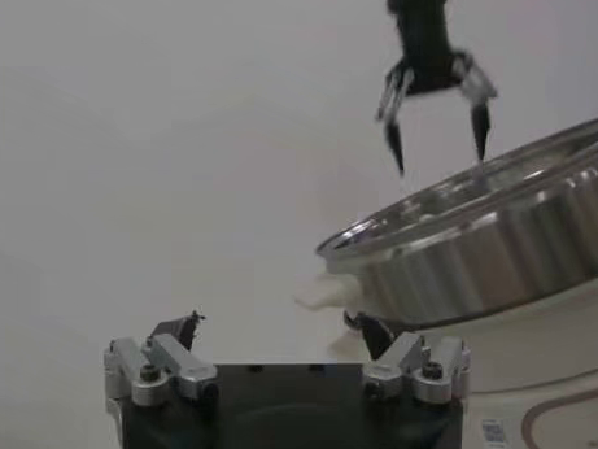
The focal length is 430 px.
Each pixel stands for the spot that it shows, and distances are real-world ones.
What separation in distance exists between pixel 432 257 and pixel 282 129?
44.8 cm

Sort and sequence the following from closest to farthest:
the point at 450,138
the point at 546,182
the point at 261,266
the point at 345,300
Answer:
the point at 546,182
the point at 345,300
the point at 261,266
the point at 450,138

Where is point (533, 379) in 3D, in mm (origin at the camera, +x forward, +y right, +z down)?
(290, 150, 100)

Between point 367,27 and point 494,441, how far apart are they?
0.651 m

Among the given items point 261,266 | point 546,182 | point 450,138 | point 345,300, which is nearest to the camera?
point 546,182

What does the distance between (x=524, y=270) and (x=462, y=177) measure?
10.61 inches

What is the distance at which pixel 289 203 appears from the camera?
0.689 m

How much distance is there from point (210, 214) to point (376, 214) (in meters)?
0.261

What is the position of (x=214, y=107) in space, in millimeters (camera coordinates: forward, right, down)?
(664, -134, -184)

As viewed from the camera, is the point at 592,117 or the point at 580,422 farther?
the point at 592,117

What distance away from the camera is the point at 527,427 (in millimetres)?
293

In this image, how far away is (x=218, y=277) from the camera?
2.139ft

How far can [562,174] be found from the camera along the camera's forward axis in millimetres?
275

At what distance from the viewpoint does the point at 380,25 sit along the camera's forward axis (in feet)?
2.458

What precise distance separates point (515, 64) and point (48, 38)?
2.592 ft

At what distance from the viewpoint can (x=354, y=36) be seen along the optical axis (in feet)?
2.411

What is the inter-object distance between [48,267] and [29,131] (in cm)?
20.0

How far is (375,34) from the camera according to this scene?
745mm

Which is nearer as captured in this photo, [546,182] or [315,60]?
[546,182]

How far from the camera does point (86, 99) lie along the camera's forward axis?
1.993 feet

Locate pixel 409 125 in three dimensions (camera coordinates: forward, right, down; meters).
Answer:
(0.753, 0.185, -0.168)

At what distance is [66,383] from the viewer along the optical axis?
1.914ft

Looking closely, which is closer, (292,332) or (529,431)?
(529,431)
